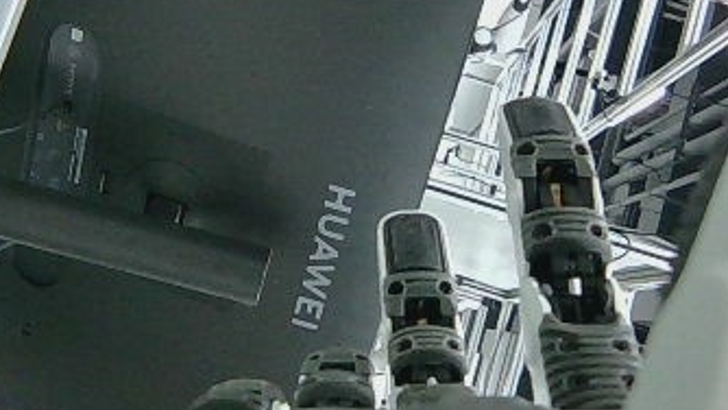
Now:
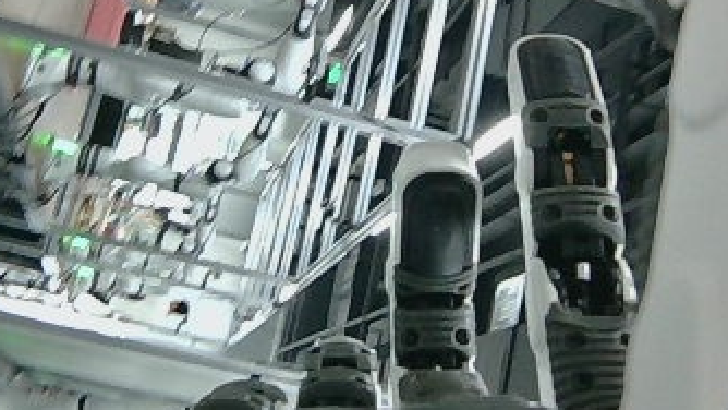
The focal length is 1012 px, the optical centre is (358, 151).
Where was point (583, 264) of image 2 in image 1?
moved
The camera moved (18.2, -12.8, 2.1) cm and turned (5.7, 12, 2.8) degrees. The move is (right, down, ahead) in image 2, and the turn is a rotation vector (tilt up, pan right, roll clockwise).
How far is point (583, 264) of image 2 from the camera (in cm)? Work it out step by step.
Match in image 1: it moved, so can't triangulate
Depth by eye ≈ 18.8 cm
